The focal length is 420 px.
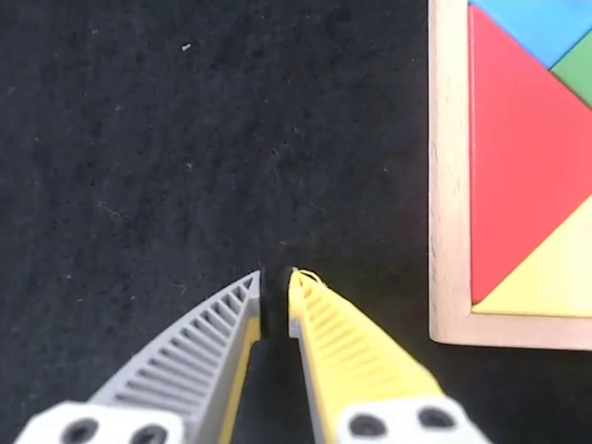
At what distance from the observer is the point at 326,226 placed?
0.451ft

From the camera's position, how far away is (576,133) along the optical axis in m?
0.13

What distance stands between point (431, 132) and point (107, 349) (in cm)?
12.5

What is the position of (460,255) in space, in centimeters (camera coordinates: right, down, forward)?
(5.0, 1.0, 13.2)

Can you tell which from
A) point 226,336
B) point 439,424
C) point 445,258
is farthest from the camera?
point 445,258

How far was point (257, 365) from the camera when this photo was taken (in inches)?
5.28

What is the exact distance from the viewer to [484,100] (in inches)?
5.22

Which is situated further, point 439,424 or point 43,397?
point 43,397

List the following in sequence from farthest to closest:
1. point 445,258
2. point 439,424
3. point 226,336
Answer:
point 445,258 → point 226,336 → point 439,424

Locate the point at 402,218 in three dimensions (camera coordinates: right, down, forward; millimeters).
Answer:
(34, -1, 137)

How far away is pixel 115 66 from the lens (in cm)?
14.4

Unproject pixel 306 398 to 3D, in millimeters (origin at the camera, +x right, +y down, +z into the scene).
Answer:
(3, 55, 132)

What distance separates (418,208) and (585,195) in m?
0.05

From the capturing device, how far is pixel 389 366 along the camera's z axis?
0.09 metres

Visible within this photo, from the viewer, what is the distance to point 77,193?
0.462 ft

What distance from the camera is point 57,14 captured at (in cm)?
14.6

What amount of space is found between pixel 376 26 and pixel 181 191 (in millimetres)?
86

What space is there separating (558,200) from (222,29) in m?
0.12

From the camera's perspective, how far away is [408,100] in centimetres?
14.0

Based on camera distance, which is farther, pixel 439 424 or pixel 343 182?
pixel 343 182

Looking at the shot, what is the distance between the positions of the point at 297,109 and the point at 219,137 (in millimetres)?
28

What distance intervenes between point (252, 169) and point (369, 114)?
0.04 meters

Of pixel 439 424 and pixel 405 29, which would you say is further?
pixel 405 29
